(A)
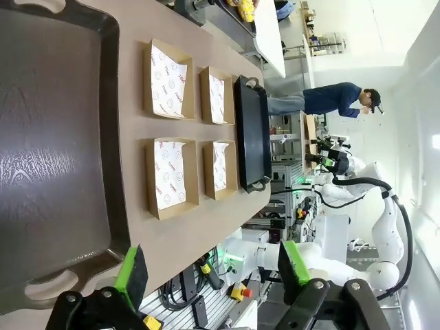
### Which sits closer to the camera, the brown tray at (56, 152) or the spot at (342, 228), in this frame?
brown tray at (56, 152)

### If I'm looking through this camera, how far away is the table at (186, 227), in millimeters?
549

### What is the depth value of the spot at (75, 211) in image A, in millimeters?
307

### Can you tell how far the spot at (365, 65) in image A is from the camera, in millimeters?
3759

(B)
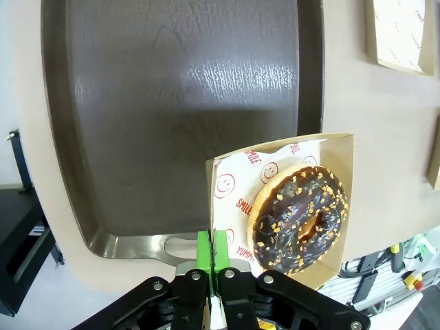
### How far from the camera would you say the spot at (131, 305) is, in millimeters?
85

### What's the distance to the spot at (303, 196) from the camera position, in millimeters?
158

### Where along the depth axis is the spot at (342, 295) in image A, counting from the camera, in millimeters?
88

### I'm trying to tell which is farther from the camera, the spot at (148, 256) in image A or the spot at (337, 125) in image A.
spot at (337, 125) in image A

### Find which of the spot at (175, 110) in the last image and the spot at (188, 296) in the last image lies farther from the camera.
spot at (175, 110) in the last image

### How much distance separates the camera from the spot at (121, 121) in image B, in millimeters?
250

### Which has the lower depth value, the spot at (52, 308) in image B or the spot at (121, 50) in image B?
spot at (121, 50) in image B

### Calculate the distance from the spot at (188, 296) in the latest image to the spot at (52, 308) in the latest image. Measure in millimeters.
2227

